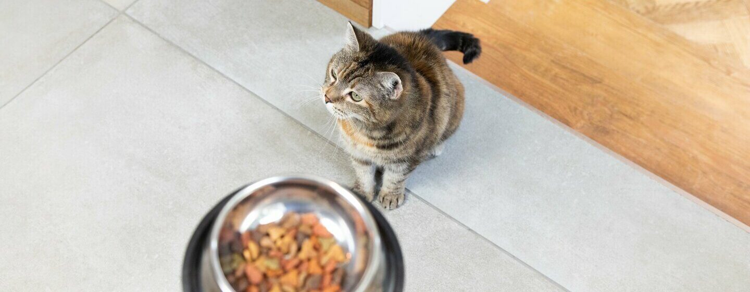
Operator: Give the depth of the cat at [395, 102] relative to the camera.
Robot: 46.5 inches
